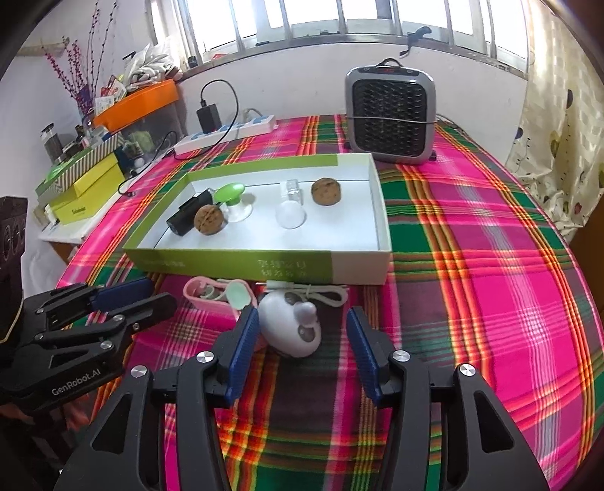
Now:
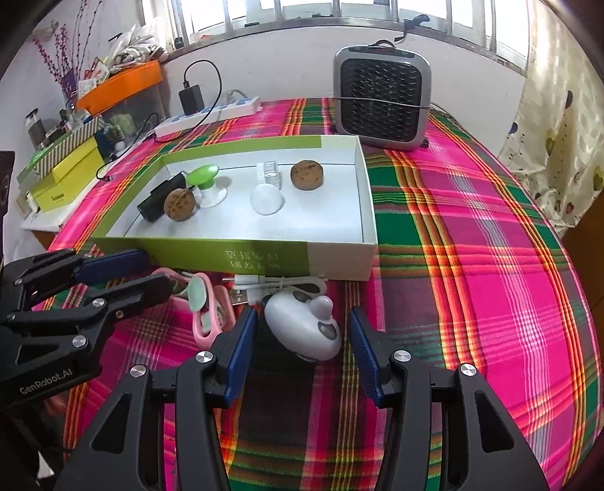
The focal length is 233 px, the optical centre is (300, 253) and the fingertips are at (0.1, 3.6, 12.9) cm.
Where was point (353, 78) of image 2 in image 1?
[364, 98]
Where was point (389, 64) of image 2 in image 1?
[396, 84]
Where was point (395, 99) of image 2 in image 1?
[404, 116]
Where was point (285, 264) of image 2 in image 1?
[310, 272]
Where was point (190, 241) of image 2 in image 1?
[221, 252]
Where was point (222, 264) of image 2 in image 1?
[253, 272]
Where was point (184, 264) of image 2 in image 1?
[215, 273]
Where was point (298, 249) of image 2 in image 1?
[322, 258]
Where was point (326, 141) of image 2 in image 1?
[342, 159]
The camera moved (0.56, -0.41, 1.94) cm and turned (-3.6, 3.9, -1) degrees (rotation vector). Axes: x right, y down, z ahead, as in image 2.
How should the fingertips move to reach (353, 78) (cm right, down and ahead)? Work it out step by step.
Match in image 1: (364, 98)
Lens distortion: too large to triangulate
Depth by eye ~ 20.1 cm
Right of the camera ~ 6.0 cm
Down from the camera ~ -19.6 cm
Offset = (right, down, depth) - fingertips = (6.0, -19.6, 20.1) - (0.1, 3.6, 12.9) = (5.9, -23.2, 7.2) cm
Between the fingers? no
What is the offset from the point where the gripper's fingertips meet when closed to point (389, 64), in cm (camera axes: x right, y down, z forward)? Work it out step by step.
Match in image 1: (396, 84)
Lens distortion: too large to triangulate
Depth by eye ~ 17.3 cm
Right of the camera ~ 9.5 cm
Down from the camera ~ -20.1 cm
Offset = (right, down, depth) - fingertips = (9.5, -20.1, 17.3) - (0.1, 3.6, 12.9) = (9.4, -23.7, 4.4) cm
Between the fingers? no
